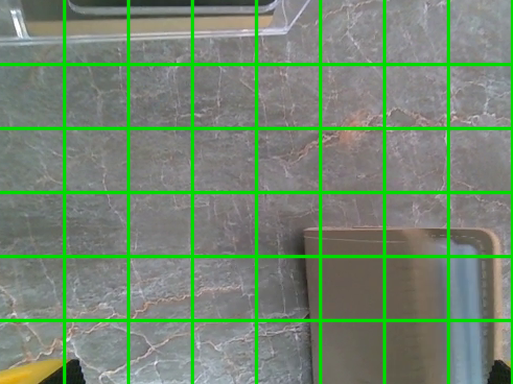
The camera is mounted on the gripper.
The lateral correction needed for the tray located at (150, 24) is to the left.
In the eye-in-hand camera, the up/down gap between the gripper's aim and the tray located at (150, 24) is 74 mm up.
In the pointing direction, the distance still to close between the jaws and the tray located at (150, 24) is 94 mm.
